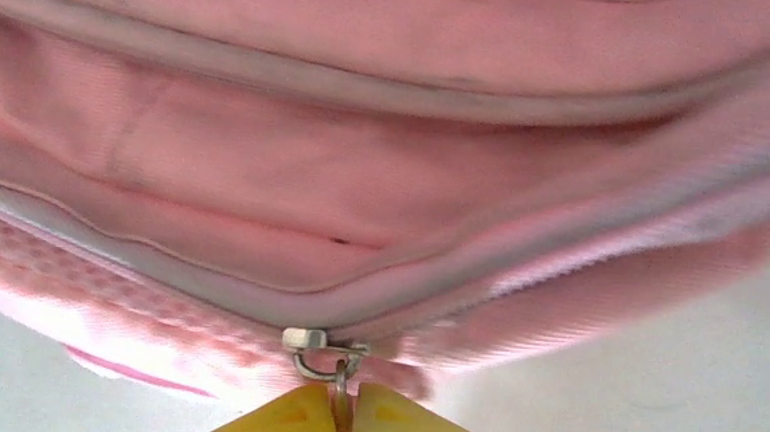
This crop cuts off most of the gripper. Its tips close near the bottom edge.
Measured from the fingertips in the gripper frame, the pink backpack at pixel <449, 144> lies 3 centimetres right, 3 centimetres up and 6 centimetres forward.
